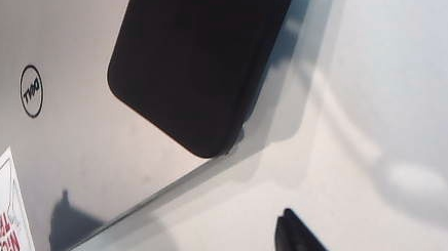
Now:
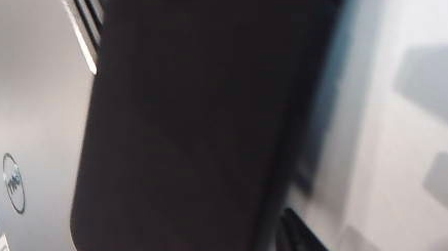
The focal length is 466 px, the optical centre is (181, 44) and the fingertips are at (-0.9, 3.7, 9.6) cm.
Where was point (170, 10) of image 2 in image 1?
out of view
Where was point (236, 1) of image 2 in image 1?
out of view
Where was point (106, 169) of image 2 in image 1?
[148, 21]
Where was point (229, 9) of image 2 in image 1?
out of view
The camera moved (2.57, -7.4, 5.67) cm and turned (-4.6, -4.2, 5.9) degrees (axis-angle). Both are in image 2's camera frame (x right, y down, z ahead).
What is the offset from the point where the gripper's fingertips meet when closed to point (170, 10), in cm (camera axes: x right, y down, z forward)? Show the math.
Same point in image 1: out of view, so can't triangulate
Estimated depth ≈ 13.9 cm
Right of the camera = (x - centre x) * depth / focal length = (170 - 181) * 13.9 / 466 = -0.3 cm
Down from the camera = (y - centre y) * depth / focal length = (10 - 44) * 13.9 / 466 = -1.0 cm
Offset = (right, down, depth) - fingertips = (-0.3, -1.0, 13.9) - (-0.9, 3.7, 9.6) = (0.6, -4.7, 4.3) cm
Between the fingers? no
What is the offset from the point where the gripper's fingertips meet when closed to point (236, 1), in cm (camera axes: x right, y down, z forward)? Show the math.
Same point in image 1: out of view, so can't triangulate
Estimated depth ≈ 12.2 cm
Right of the camera = (x - centre x) * depth / focal length = (236 - 181) * 12.2 / 466 = 1.4 cm
Down from the camera = (y - centre y) * depth / focal length = (1 - 44) * 12.2 / 466 = -1.1 cm
Offset = (right, down, depth) - fingertips = (1.4, -1.1, 12.2) - (-0.9, 3.7, 9.6) = (2.3, -4.8, 2.6) cm
Between the fingers? no
